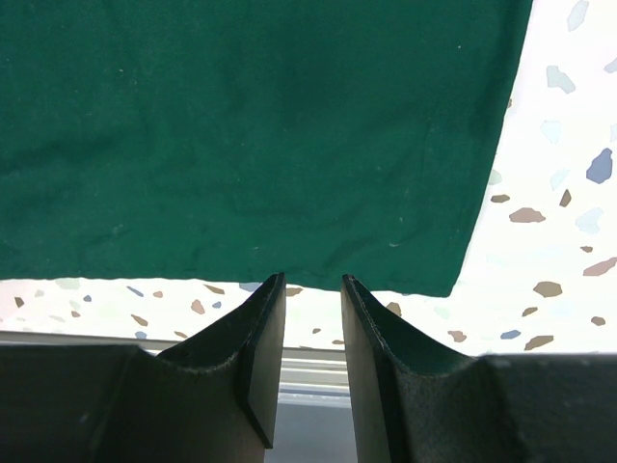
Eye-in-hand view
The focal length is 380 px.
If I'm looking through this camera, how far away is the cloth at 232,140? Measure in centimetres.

Around 20.7 centimeters

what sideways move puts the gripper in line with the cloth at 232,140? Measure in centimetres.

4.4 centimeters to the left

